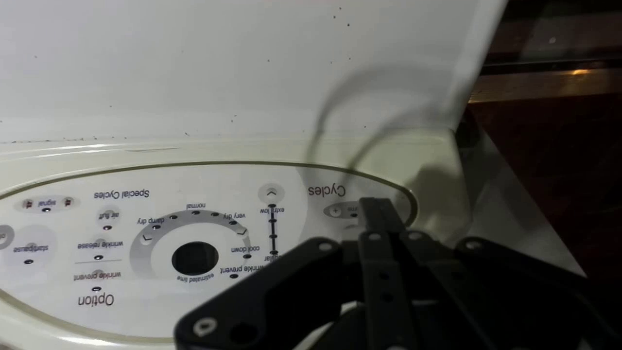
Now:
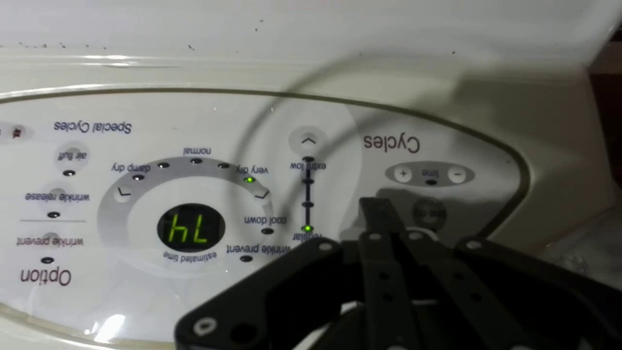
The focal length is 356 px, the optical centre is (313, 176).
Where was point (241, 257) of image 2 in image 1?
[230, 275]
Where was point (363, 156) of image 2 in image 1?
[308, 201]
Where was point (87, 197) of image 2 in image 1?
[121, 243]
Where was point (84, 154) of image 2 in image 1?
[117, 214]
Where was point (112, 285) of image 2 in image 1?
[143, 302]
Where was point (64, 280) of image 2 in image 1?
[109, 301]
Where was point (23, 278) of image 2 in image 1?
[80, 302]
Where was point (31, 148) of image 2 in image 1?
[79, 213]
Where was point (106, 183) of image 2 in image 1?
[134, 232]
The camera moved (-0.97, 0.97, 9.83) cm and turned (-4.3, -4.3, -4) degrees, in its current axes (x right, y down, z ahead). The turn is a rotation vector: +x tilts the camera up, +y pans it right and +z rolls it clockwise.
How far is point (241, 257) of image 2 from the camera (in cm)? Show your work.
Match in image 1: (230, 275)
Lens distortion: small
With the camera's turn undone = (230, 275) rotated by (4.3, 4.3, 4) degrees = (253, 241)
Shift in y = 241 − 257 = -16 px
Pixels from centre = 241 − 176 = 65 px
Depth = (focal length × move down − pixels from centre × move ahead) ÷ shift = (356 × 0.97 − 65 × 9.83) ÷ (-16) = (345.32 − 638.95) ÷ (-16) = -293.63 ÷ (-16) = 18.4 cm
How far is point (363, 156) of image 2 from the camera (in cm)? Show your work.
Match in image 1: (308, 201)
Lens distortion: small
With the camera's turn undone = (308, 201) rotated by (4.3, 4.3, 4) degrees = (334, 175)
Shift in x = 334 − 363 = -29 px
Pixels from centre = 334 − 313 = 21 px
Depth = (focal length × move right − pixels from centre × move ahead) ÷ shift = (356 × (-0.97) − 21 × 9.83) ÷ (-29) = (-345.32 − 206.43) ÷ (-29) = -551.75 ÷ (-29) = 19.0 cm
